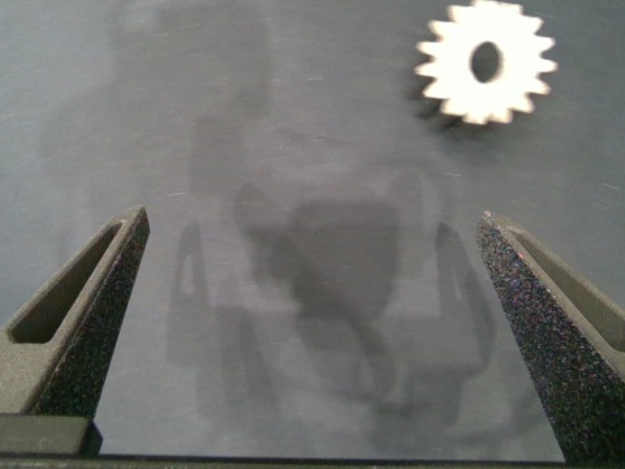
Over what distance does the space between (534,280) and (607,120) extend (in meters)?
0.117

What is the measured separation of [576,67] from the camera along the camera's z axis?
17.6 cm

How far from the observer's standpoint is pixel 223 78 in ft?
0.563

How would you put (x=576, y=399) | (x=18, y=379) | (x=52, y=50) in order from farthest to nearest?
1. (x=52, y=50)
2. (x=576, y=399)
3. (x=18, y=379)

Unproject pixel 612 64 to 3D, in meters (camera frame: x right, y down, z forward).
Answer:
(0.118, -0.067, 0.177)

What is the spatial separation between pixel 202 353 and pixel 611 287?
0.171 m

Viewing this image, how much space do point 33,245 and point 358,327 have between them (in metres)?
0.143

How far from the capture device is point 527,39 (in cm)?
15.2

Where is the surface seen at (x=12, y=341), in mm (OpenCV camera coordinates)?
(-55, 20, 73)

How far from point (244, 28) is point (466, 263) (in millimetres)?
133

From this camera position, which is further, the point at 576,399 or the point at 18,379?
the point at 576,399

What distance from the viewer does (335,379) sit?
7.05 inches

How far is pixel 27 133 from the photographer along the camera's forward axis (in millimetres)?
169

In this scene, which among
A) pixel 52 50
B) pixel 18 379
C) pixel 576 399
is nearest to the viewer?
pixel 18 379

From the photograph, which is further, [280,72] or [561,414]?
[280,72]

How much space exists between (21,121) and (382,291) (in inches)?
6.64

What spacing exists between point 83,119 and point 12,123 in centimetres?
3.2

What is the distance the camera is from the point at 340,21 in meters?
0.172

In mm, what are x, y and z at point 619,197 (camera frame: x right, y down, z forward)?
(123, -15, 179)

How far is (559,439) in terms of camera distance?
9.2 centimetres

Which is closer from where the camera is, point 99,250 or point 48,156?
point 99,250

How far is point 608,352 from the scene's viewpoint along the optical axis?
0.080m

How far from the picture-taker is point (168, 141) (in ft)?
0.564
